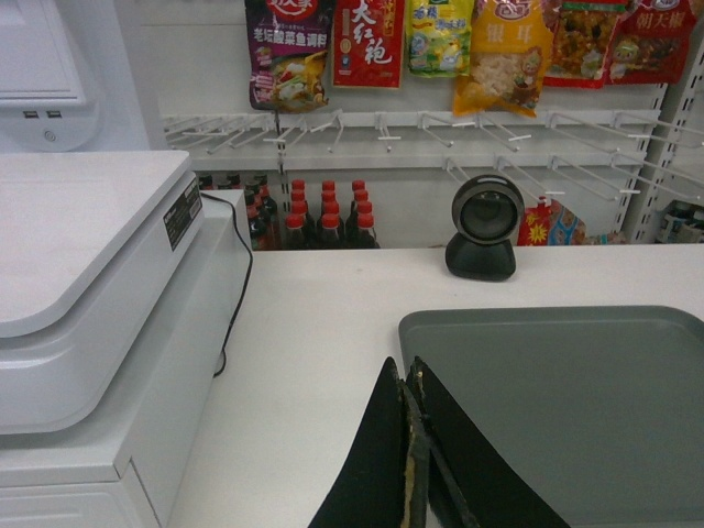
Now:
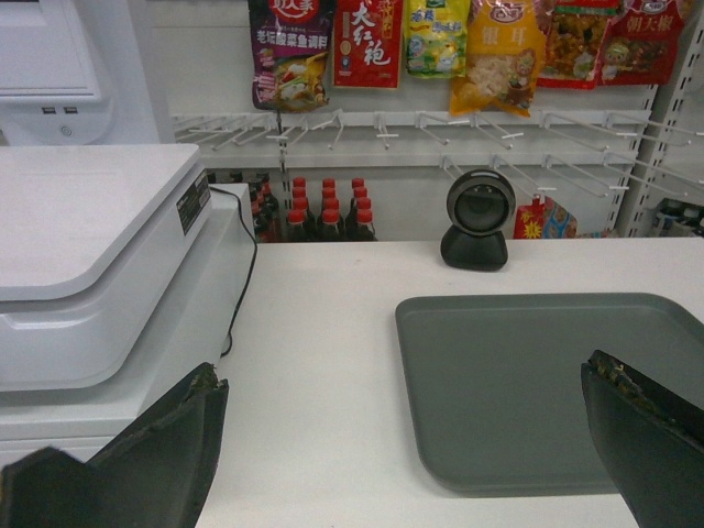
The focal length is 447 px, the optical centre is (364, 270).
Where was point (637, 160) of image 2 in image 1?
[645, 161]
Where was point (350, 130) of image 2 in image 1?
[350, 131]
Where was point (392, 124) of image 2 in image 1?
[393, 125]
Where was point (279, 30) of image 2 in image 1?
[277, 27]
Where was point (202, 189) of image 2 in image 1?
[193, 199]
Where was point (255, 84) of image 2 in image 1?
[252, 83]
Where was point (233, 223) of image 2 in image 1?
[227, 233]
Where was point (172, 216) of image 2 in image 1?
[158, 230]
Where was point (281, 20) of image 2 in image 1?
[278, 17]
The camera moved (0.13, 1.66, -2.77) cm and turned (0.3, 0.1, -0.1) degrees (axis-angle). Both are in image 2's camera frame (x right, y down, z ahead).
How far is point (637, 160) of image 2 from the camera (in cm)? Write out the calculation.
Match in image 1: (645, 161)
Lens distortion: small
Without the rotation = (645, 161) rotated by (-0.3, -0.1, 0.1) degrees = (644, 164)
Parallax in x = 644 − 637 = 7 px, too small to triangulate
Depth by eye ≈ 114.4 cm
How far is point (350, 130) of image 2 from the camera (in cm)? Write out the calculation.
Match in image 1: (350, 131)
Lens distortion: small
Without the rotation = (350, 131) rotated by (-0.3, -0.1, 0.1) degrees = (349, 134)
Parallax in y = 134 − 130 = 4 px, too small to triangulate
Depth by eye ≈ 103.9 cm
